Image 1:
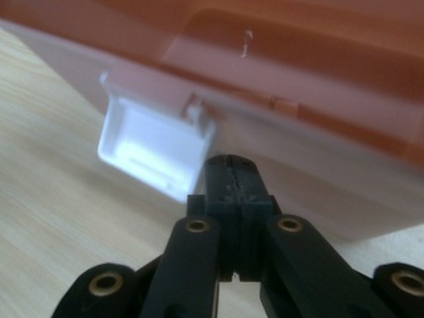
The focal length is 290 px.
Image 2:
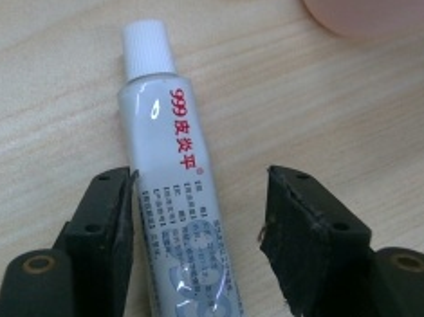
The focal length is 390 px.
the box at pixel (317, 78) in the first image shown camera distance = 0.218 m
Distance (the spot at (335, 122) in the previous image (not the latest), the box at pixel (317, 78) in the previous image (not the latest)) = 0.038 m
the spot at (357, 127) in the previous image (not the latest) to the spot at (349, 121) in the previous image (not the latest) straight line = 0.007 m
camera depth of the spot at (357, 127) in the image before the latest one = 0.202 m
